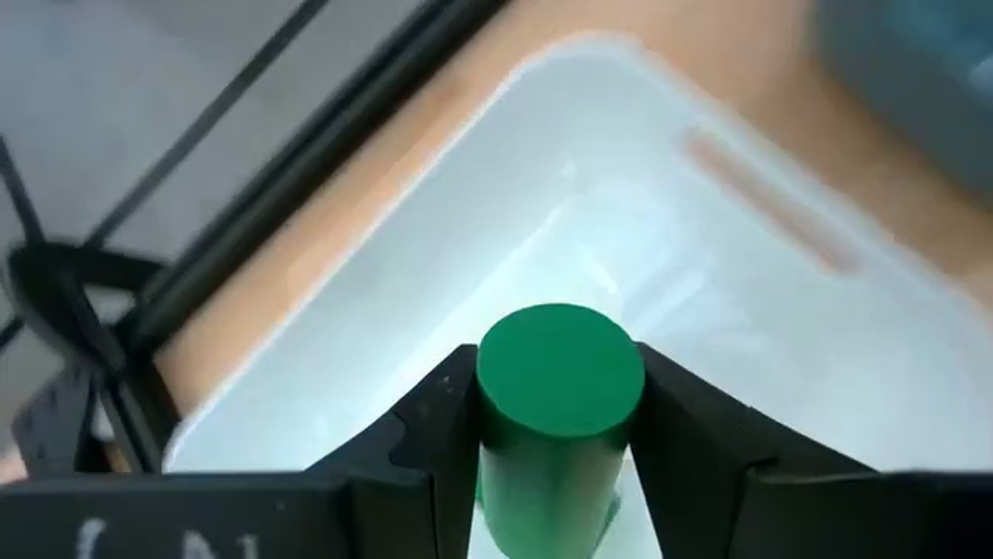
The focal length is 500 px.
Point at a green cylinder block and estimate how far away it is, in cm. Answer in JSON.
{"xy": [560, 381], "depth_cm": 8.1}
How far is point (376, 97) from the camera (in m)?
0.24
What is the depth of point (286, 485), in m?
0.04
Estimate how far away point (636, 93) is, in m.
0.16
